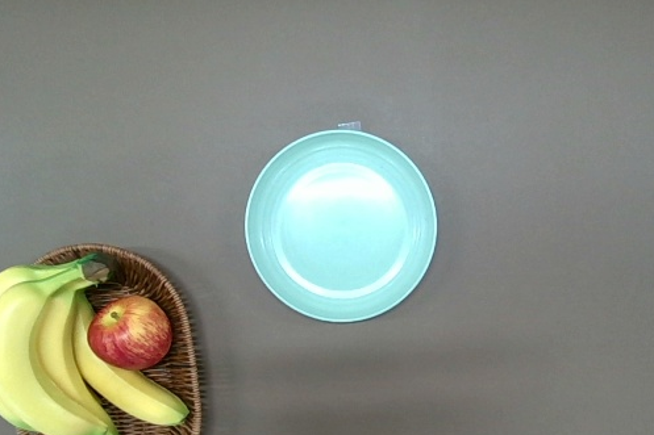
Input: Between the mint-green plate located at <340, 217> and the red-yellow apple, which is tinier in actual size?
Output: red-yellow apple
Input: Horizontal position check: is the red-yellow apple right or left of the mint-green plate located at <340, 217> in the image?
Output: left
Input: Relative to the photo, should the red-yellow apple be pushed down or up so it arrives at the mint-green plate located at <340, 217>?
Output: up
